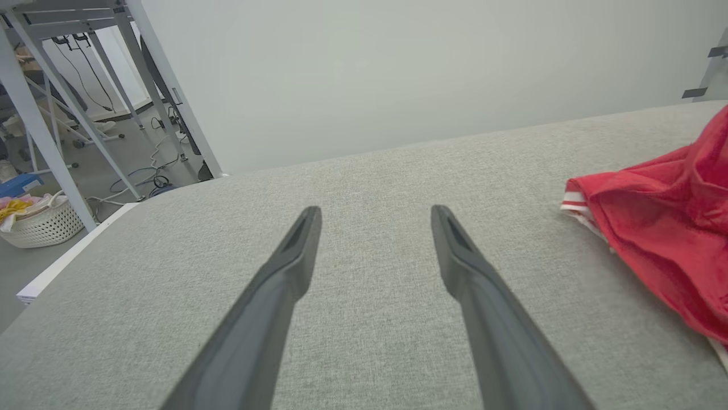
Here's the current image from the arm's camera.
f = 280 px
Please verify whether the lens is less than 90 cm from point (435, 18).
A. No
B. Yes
B
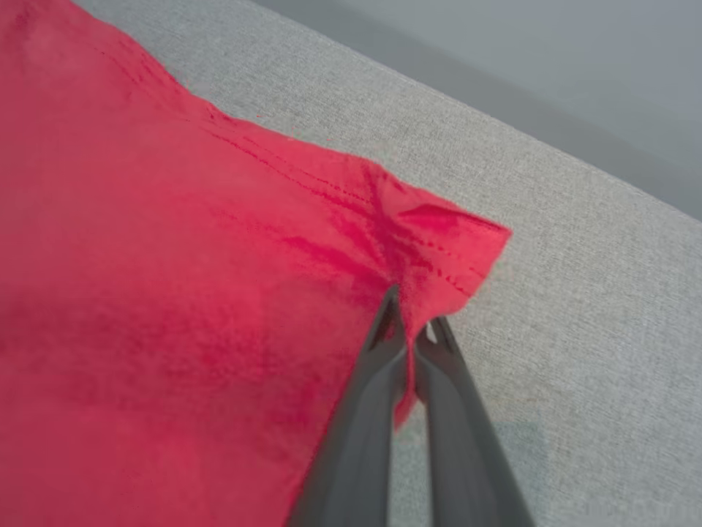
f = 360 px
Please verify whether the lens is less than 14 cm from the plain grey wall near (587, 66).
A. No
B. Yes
A
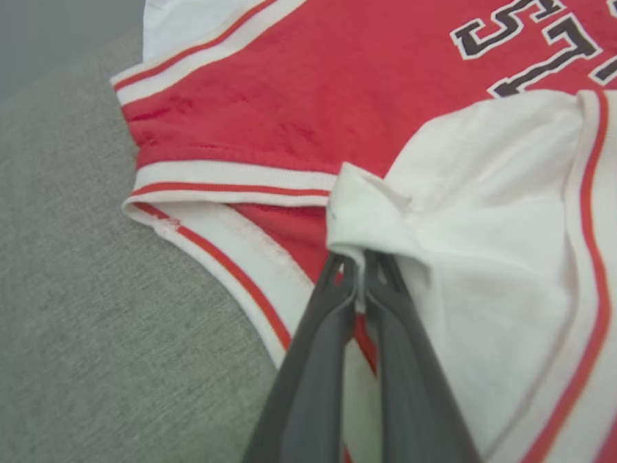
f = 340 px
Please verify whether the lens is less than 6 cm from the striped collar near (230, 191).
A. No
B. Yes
A
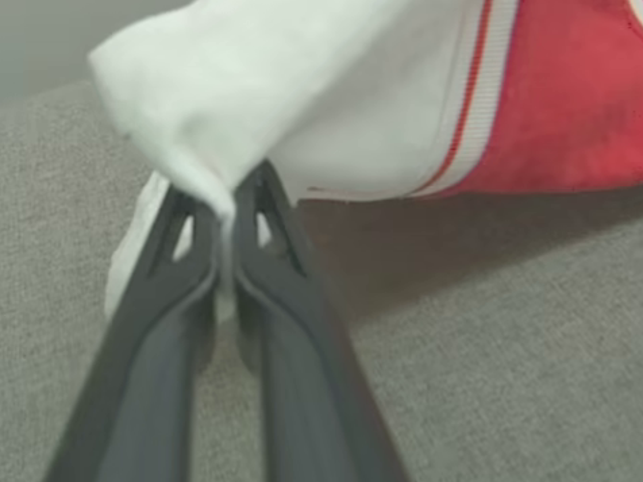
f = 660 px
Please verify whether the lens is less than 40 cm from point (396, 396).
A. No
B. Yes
B
